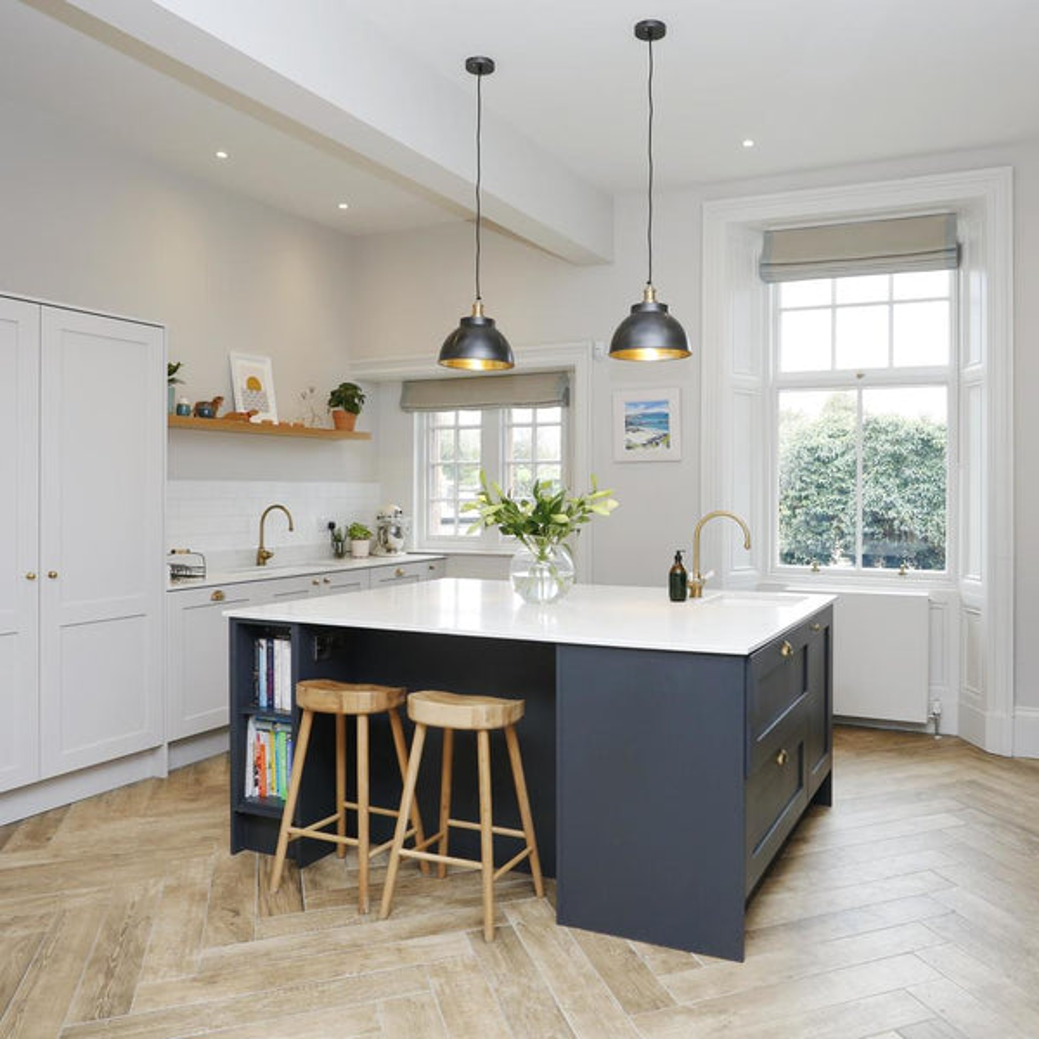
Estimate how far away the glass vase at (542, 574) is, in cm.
354.7
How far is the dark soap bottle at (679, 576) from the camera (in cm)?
368.4
